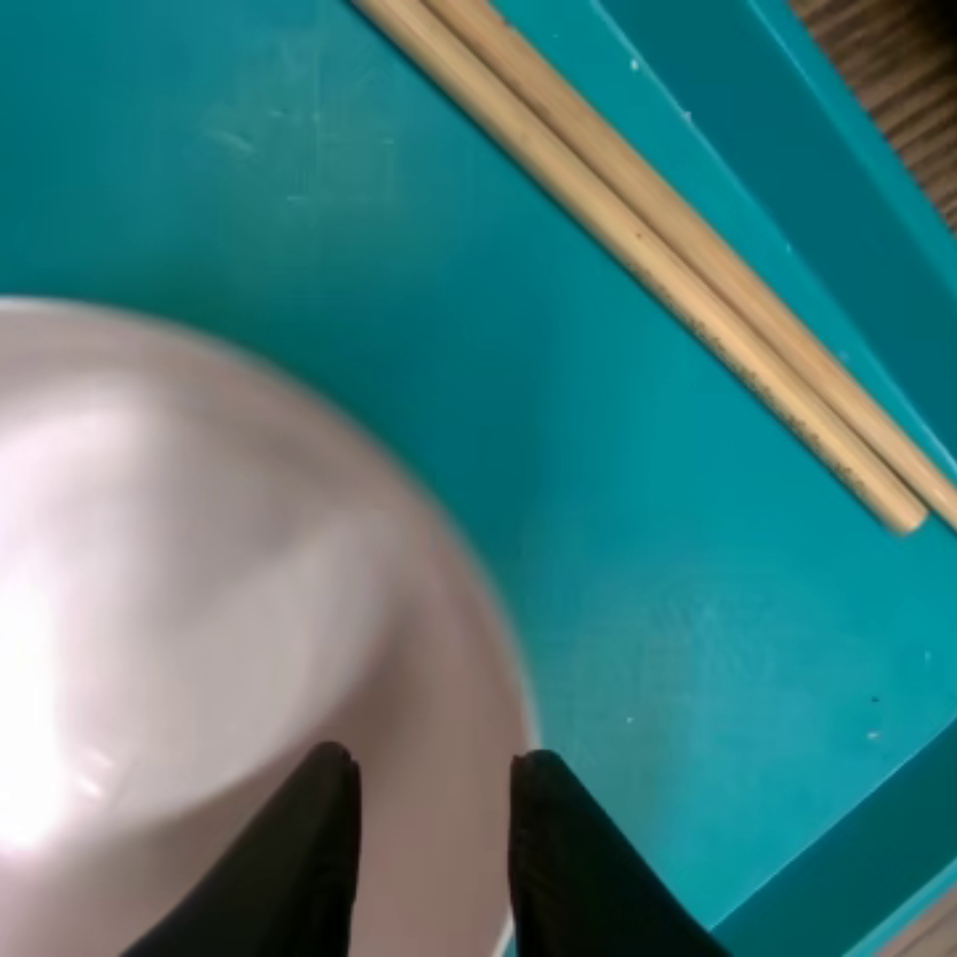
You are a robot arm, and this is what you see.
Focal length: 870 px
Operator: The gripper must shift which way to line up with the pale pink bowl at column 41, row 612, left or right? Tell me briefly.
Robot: The pale pink bowl at column 41, row 612? left.
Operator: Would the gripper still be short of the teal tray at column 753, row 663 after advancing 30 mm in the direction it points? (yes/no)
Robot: yes
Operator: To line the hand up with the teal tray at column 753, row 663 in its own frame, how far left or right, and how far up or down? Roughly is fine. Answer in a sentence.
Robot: Move the gripper 61 mm to the right and 31 mm down.
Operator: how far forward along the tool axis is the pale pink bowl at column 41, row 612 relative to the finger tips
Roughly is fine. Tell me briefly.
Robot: Looks like 45 mm.
